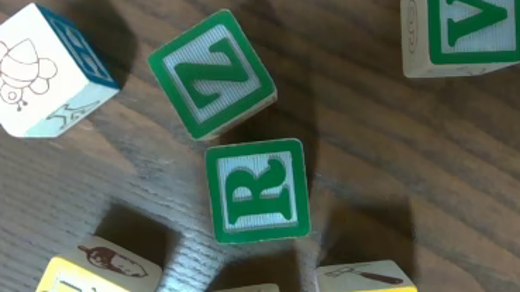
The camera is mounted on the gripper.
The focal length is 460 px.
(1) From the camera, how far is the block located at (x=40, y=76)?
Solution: About 13.7 centimetres.
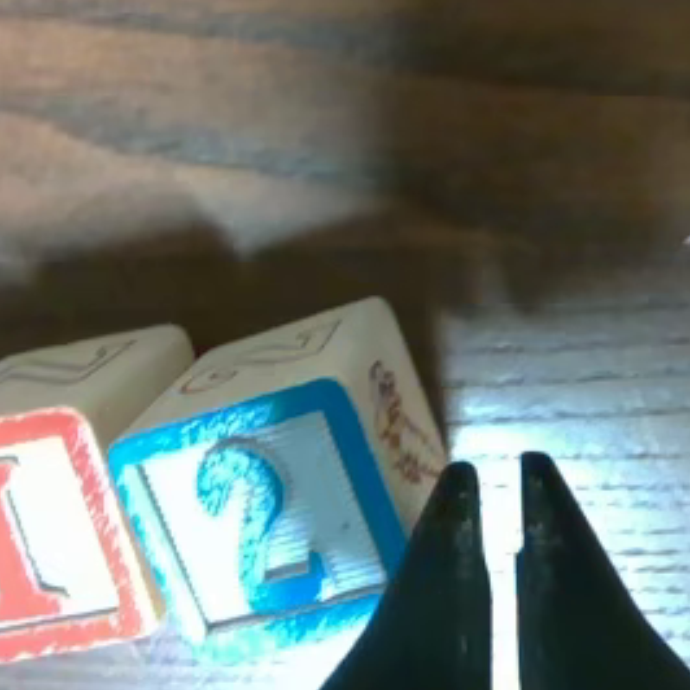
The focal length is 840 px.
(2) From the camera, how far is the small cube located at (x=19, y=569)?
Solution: About 9.7 centimetres.
